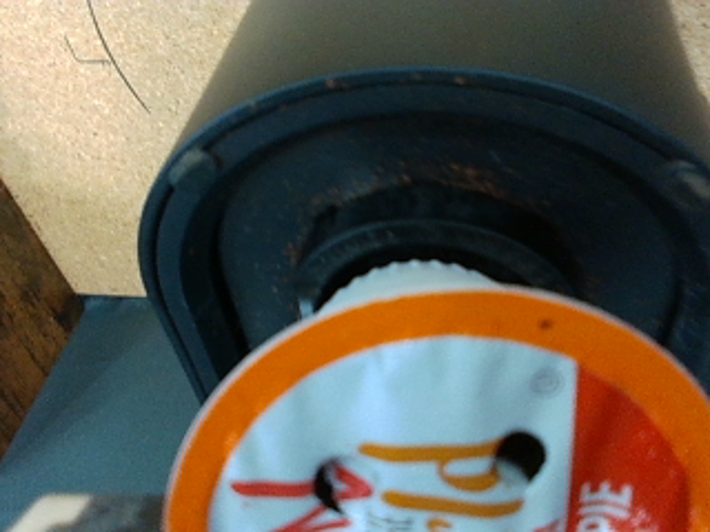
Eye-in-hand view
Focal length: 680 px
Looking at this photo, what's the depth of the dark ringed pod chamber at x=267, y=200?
13.1cm
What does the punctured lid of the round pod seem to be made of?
It seems to be made of thin foil with printing on it.
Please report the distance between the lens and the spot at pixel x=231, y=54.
13.2cm
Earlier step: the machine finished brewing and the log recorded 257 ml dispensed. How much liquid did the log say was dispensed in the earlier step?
257 ml
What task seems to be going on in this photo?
Handling a used coffee pod
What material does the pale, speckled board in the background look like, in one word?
Corkboard
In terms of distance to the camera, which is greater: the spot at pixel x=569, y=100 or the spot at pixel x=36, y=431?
the spot at pixel x=36, y=431
